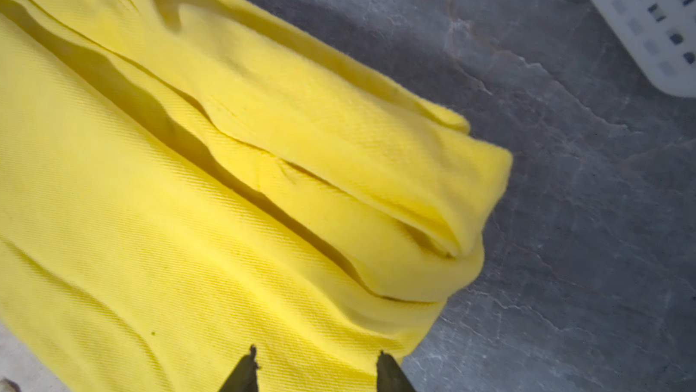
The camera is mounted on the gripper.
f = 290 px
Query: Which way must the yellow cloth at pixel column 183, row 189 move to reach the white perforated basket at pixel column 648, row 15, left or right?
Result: right
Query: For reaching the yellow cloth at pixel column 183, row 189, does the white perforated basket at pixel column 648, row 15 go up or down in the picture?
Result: down
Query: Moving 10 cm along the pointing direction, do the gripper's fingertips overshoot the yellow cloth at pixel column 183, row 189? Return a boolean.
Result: True
